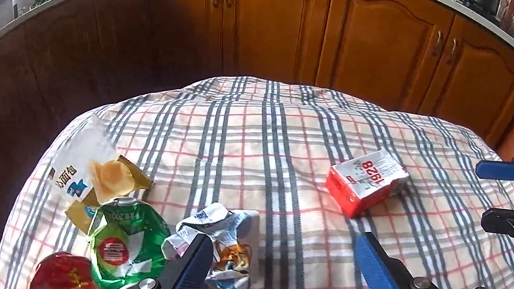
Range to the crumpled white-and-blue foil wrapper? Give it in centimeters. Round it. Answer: 15
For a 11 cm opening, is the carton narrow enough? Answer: yes
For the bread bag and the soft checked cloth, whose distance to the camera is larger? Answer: soft checked cloth
